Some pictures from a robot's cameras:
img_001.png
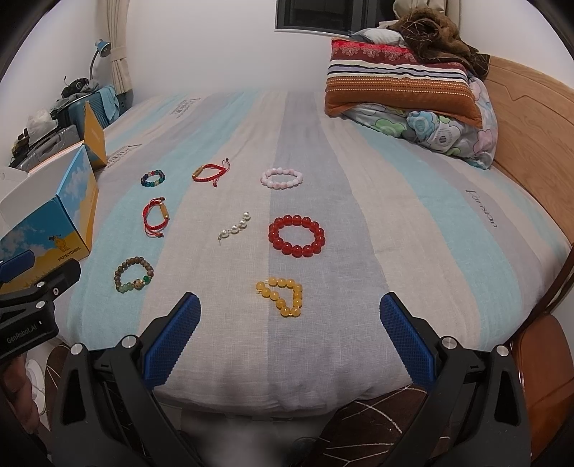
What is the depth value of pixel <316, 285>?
25cm
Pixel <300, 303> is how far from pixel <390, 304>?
14cm
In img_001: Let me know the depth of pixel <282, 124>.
70cm
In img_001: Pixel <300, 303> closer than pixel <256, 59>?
yes
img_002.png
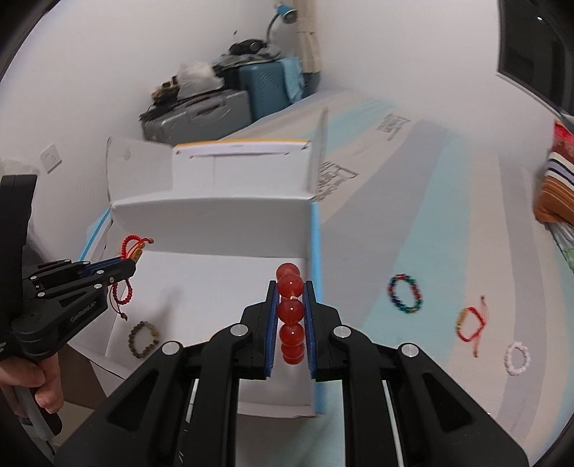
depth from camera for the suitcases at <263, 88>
86cm
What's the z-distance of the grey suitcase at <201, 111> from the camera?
70cm
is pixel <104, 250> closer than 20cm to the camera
no
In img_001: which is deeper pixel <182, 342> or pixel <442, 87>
pixel <442, 87>
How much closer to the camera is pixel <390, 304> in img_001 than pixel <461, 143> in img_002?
62cm
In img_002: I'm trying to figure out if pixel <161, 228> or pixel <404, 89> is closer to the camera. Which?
pixel <161, 228>
